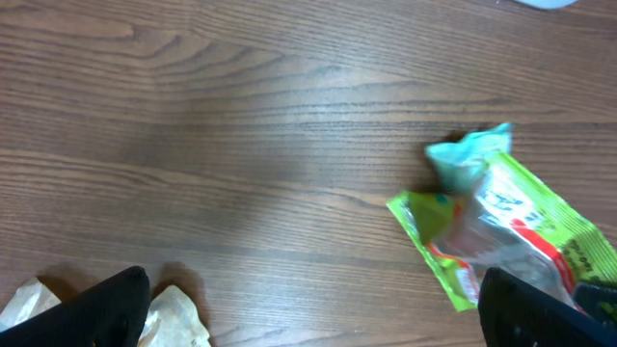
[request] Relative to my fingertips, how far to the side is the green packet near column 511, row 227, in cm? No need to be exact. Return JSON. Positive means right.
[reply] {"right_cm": 15}
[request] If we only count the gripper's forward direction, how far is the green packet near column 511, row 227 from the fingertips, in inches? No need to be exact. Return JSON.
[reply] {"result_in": 5}
